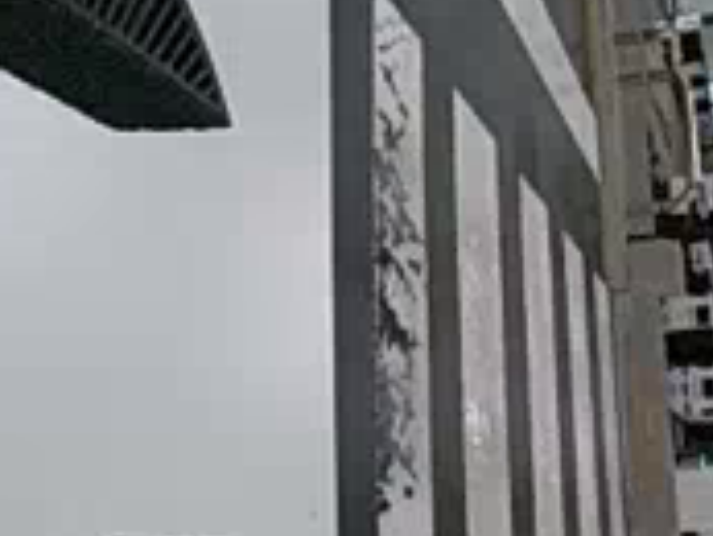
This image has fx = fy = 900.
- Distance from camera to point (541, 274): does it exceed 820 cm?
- Nope
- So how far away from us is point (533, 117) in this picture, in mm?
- About 4774 mm
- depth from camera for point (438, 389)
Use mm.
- About 3006 mm
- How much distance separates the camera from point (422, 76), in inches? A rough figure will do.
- About 127 in
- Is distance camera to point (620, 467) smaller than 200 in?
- Nope
